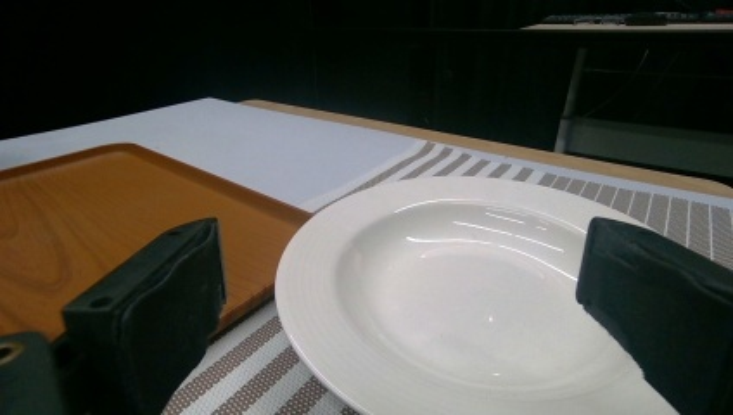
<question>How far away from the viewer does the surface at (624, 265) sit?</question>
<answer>8 centimeters</answer>
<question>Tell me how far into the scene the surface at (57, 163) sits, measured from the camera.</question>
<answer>42 centimeters</answer>
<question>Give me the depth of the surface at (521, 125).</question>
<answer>175 centimeters</answer>
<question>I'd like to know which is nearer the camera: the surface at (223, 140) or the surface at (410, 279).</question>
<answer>The surface at (410, 279)</answer>
